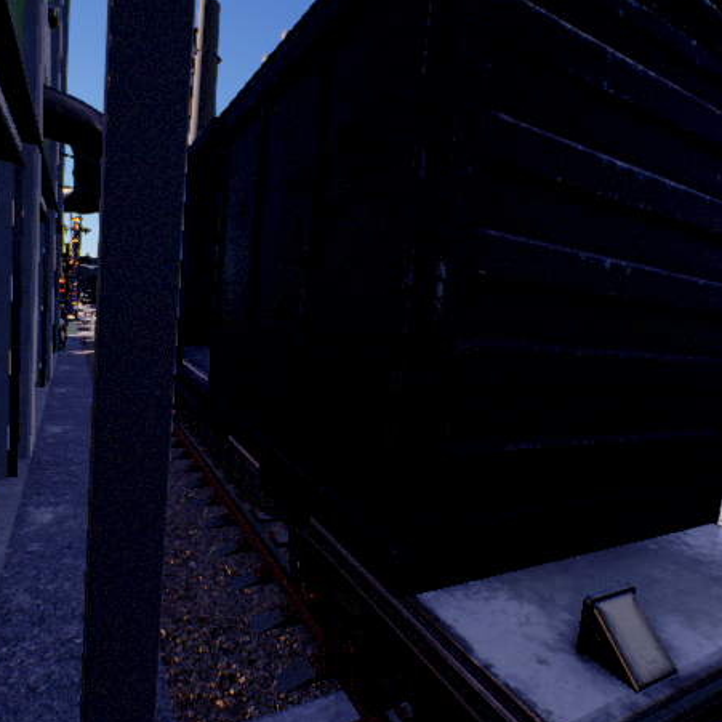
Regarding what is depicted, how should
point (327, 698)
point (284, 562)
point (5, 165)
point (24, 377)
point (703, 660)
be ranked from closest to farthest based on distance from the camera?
point (703, 660), point (327, 698), point (284, 562), point (5, 165), point (24, 377)

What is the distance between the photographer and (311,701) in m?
3.70

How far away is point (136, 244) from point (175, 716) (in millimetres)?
3788

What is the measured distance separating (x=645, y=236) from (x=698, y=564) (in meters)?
2.08

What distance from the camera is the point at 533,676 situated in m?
1.96

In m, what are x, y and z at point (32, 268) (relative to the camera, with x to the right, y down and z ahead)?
(-5.19, -1.46, 8.49)

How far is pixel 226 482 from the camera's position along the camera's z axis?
24.5 ft

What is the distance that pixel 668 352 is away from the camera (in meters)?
3.29

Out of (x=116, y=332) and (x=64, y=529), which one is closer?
(x=116, y=332)

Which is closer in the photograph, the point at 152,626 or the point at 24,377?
the point at 152,626

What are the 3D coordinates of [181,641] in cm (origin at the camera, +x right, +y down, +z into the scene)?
(-153, 242, 447)

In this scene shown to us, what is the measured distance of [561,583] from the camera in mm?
2715

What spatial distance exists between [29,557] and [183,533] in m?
1.56

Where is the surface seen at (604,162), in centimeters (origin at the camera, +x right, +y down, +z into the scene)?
(132, -107, 272)

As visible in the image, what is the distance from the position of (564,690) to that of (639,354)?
79.7 inches

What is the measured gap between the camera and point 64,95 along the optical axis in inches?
456

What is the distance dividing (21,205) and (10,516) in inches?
167

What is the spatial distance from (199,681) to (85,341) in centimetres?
2760

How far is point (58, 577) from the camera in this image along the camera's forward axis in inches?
212

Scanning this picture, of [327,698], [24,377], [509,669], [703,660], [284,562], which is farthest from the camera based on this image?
[24,377]

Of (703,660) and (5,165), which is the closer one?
(703,660)

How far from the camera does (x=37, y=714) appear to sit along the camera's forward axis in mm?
3639

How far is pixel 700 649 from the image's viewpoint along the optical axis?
2.21m
